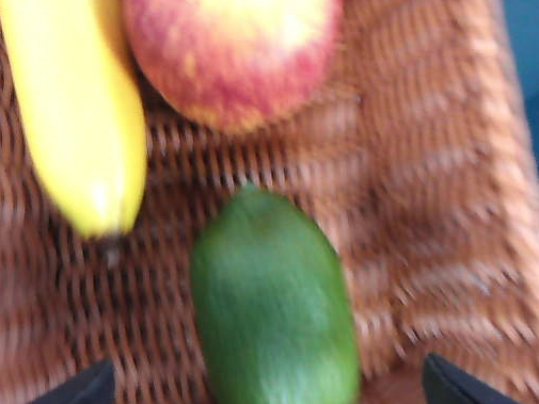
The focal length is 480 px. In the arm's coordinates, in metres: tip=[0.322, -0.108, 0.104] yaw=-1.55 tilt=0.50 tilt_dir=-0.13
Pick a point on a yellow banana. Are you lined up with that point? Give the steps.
Yellow banana: pixel (72, 104)
Going straight down, the gripper lands at: (268, 364)
Error right in the picture ≈ -0.060 m
Error up in the picture ≈ 0.081 m
Picture right, in the arm's axes = (cos(yaw), sin(yaw)) = (cos(-1.55), sin(-1.55)) = (0.021, -1.000)
Picture up, in the arm's axes = (-sin(yaw), cos(yaw)) = (1.000, 0.021)
Move = error right × picture right + error up × picture up = -0.060 × (0.021, -1.000) + 0.081 × (1.000, 0.021) = (0.080, 0.062) m
New position = tip + move = (0.322, -0.108) + (0.080, 0.062) = (0.402, -0.046) m
Length of the move = √(0.080² + 0.062²) = 0.101 m
Lined up (within 0.02 m)? 0.101 ≥ 0.02, so no
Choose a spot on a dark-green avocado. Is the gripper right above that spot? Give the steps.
Dark-green avocado: pixel (273, 319)
Going straight down, the gripper lands at: (268, 364)
Error right in the picture ≈ 0.001 m
Error up in the picture ≈ 0.014 m
Picture right, in the arm's axes = (cos(yaw), sin(yaw)) = (cos(-1.55), sin(-1.55)) = (0.021, -1.000)
Picture up, in the arm's axes = (-sin(yaw), cos(yaw)) = (1.000, 0.021)
Move = error right × picture right + error up × picture up = 0.001 × (0.021, -1.000) + 0.014 × (1.000, 0.021) = (0.014, -0.001) m
New position = tip + move = (0.322, -0.108) + (0.014, -0.001) = (0.336, -0.109) m
Length of the move = √(0.014² + (-0.001)²) = 0.014 m
Lined up (within 0.02 m)? 0.014 < 0.02, so yes
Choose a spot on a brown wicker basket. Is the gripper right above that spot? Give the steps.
Brown wicker basket: pixel (433, 211)
Going straight down, the gripper lands at: (268, 364)
Error right in the picture ≈ 0.063 m
Error up in the picture ≈ 0.053 m
Picture right, in the arm's axes = (cos(yaw), sin(yaw)) = (cos(-1.55), sin(-1.55)) = (0.021, -1.000)
Picture up, in the arm's axes = (-sin(yaw), cos(yaw)) = (1.000, 0.021)
Move = error right × picture right + error up × picture up = 0.063 × (0.021, -1.000) + 0.053 × (1.000, 0.021) = (0.054, -0.062) m
New position = tip + move = (0.322, -0.108) + (0.054, -0.062) = (0.376, -0.170) m
Length of the move = √(0.054² + (-0.062)²) = 0.082 m
Lined up (within 0.02 m)? 0.082 ≥ 0.02, so no
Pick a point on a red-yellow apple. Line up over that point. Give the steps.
Red-yellow apple: pixel (232, 52)
Going straight down, the gripper lands at: (268, 364)
Error right in the picture ≈ -0.010 m
Error up in the picture ≈ 0.089 m
Picture right, in the arm's axes = (cos(yaw), sin(yaw)) = (cos(-1.55), sin(-1.55)) = (0.021, -1.000)
Picture up, in the arm's axes = (-sin(yaw), cos(yaw)) = (1.000, 0.021)
Move = error right × picture right + error up × picture up = -0.010 × (0.021, -1.000) + 0.089 × (1.000, 0.021) = (0.089, 0.012) m
New position = tip + move = (0.322, -0.108) + (0.089, 0.012) = (0.411, -0.096) m
Length of the move = √(0.089² + 0.012²) = 0.090 m
Lined up before the move (within 0.02 m)? 0.090 ≥ 0.02, so no
